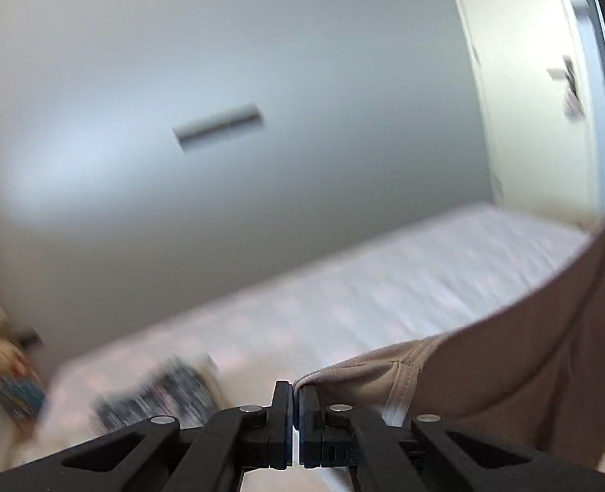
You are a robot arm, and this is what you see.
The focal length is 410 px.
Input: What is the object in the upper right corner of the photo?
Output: It is a light-coloured door with a handle.
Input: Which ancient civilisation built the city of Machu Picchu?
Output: The Inca civilisation
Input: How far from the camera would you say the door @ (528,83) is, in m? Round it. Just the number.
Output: 2.0
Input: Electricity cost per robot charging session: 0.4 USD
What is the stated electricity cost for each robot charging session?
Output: 0.4 USD
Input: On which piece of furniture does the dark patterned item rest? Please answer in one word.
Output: Bed
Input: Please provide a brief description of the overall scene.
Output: The photo shows a tilted, somewhat blurred view of a bedroom, with a pale bed placed against a grey wall and a light-coloured door beyond it. A black gripper at the bottom of the view is next to a brownish piece of fabric. A dark patterned item lies on the bed towards the left.
